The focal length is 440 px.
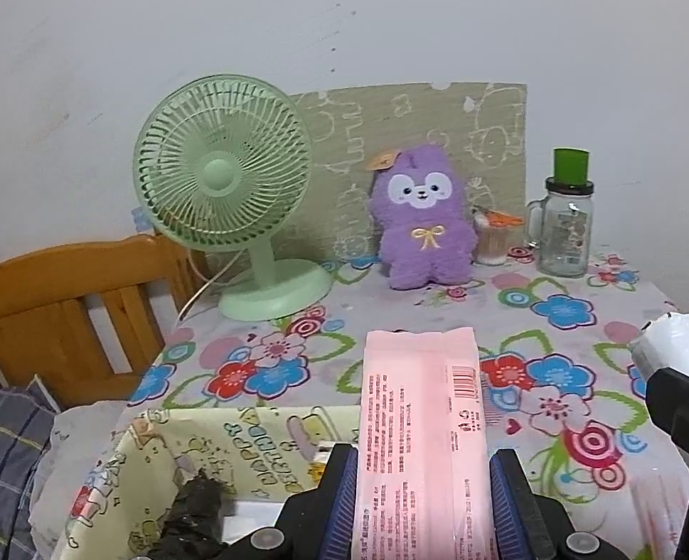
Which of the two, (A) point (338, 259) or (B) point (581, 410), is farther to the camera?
(A) point (338, 259)

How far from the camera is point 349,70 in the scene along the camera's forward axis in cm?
62.6

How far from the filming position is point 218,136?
457 mm

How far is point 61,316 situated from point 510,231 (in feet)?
2.855

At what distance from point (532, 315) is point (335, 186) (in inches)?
14.67

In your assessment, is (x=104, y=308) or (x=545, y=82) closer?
(x=545, y=82)

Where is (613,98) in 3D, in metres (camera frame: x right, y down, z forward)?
(0.435, -0.332, 0.600)

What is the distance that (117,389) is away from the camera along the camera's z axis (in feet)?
2.751

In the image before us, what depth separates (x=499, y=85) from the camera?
61.8cm

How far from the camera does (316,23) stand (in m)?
0.595

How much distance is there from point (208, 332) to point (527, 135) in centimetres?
57.3

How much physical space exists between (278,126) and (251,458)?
351 millimetres

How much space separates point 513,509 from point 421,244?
519mm

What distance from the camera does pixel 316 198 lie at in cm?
71.2

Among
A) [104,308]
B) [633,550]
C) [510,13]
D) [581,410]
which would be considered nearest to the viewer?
[633,550]

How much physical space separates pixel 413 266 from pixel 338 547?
0.525m

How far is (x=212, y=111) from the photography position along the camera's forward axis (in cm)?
44.8

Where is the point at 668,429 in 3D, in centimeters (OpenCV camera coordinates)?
(9.4, 4.2, 9.7)

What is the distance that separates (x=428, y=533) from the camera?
0.323ft

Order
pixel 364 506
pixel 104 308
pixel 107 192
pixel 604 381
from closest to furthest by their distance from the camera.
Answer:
pixel 364 506 → pixel 604 381 → pixel 107 192 → pixel 104 308

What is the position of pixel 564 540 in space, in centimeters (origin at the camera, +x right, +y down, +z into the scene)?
(4.2, 5.0, 6.6)

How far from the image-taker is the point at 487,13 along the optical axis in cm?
56.9

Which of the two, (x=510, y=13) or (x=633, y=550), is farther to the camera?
(x=510, y=13)
